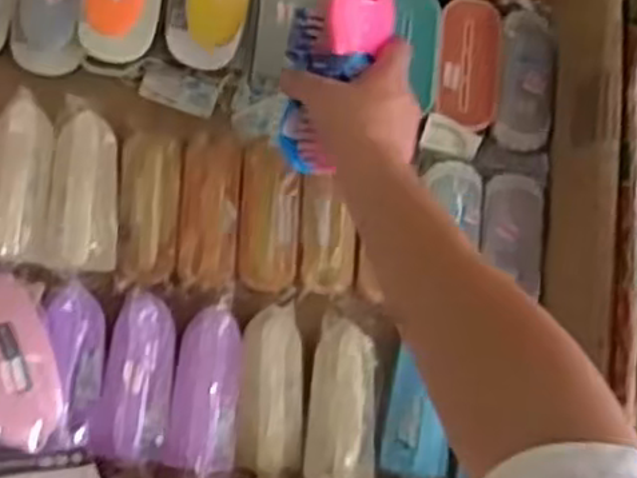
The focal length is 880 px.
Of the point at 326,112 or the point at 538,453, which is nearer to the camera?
the point at 538,453

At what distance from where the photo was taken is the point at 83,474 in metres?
0.64

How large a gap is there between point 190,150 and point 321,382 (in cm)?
23.0

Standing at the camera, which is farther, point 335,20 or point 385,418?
point 385,418

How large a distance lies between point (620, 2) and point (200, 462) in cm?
50.7

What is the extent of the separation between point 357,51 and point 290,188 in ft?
0.48

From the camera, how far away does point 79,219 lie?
70.4cm

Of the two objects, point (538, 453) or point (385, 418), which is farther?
point (385, 418)

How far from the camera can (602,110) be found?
0.73 m

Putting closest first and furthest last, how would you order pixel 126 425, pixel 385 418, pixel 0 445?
pixel 0 445, pixel 126 425, pixel 385 418

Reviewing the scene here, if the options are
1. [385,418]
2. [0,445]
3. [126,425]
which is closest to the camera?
[0,445]

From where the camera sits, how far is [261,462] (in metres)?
0.73

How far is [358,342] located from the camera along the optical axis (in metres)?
0.76

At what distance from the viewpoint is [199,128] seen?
78.0 centimetres

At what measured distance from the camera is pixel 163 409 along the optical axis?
0.73 meters

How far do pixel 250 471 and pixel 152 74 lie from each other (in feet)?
1.19

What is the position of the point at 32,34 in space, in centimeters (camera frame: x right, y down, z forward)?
(-24.1, -17.3, 72.8)

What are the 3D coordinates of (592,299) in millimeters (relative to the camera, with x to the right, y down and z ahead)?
(217, 48, 719)

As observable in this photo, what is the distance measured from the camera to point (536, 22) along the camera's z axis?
32.82 inches

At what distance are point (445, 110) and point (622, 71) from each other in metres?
0.16

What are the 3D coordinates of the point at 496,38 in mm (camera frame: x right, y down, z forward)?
(161, -183, 817)

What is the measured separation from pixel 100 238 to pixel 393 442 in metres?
0.31

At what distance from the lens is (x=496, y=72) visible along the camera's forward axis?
2.691ft
